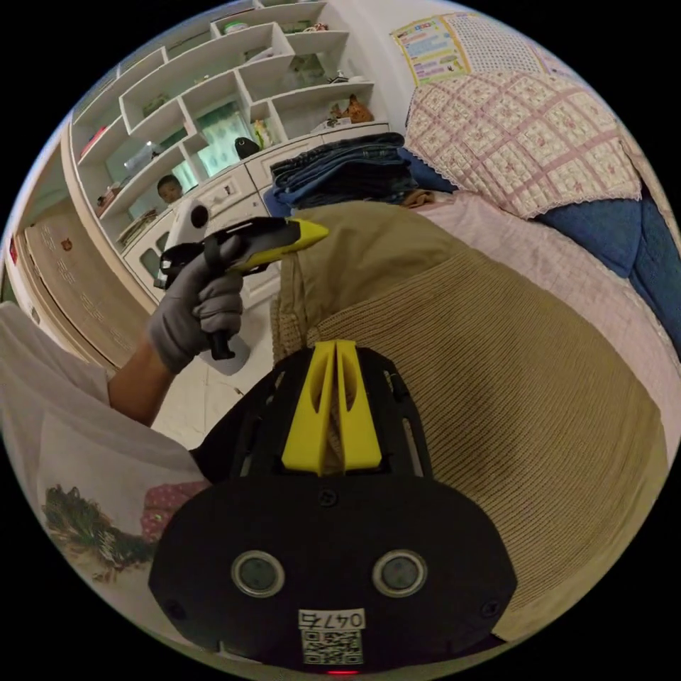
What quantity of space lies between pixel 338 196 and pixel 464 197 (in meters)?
0.381

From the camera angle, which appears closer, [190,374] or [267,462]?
[267,462]

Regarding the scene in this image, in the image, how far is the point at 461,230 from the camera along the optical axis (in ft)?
1.128

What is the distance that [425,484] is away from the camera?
0.047m

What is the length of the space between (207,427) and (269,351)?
0.584m

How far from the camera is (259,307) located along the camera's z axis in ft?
4.401

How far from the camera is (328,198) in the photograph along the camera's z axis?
460 millimetres

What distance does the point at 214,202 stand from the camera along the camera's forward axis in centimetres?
77.4

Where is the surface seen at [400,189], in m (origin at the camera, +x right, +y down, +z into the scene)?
(0.182, -0.479, 0.492)

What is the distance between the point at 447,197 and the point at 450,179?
80 millimetres

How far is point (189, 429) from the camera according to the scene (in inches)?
37.49

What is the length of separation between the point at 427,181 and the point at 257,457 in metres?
0.880

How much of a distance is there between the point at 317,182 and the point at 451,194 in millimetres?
435

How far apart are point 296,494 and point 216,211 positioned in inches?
50.11

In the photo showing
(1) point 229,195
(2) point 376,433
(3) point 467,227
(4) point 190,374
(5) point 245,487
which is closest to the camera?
(5) point 245,487

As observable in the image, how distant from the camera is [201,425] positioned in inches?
37.30

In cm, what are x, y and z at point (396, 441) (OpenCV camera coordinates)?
(2.0, 3.5, 6.5)

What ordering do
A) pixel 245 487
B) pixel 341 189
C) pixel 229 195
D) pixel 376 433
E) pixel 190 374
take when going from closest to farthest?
pixel 245 487
pixel 376 433
pixel 341 189
pixel 229 195
pixel 190 374

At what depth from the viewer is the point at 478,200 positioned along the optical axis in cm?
40.2

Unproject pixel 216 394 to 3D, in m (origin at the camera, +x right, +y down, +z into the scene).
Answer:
(-0.749, 0.300, 1.035)

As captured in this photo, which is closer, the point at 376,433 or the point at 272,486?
the point at 272,486

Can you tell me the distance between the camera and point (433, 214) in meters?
0.412

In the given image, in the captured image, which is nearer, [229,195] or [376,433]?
[376,433]
